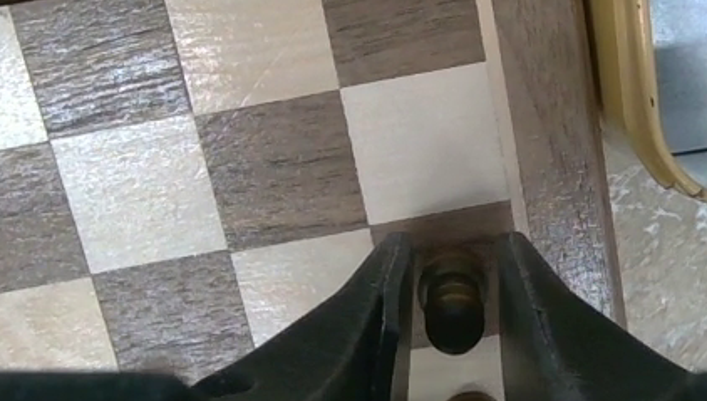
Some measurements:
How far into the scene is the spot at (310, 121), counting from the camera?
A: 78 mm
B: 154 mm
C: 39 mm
B: 154 mm
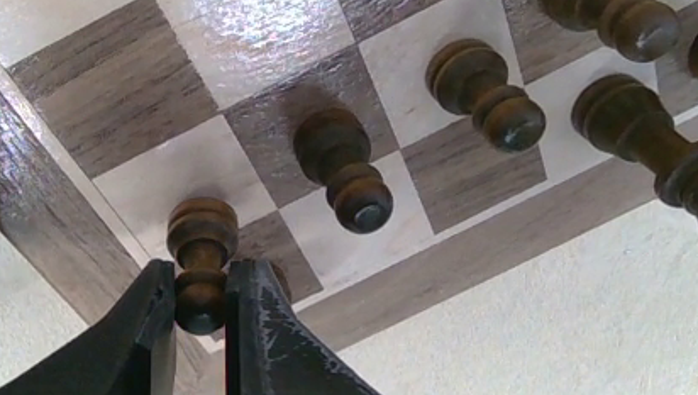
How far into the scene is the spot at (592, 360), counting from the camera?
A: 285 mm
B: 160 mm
A: 285 mm
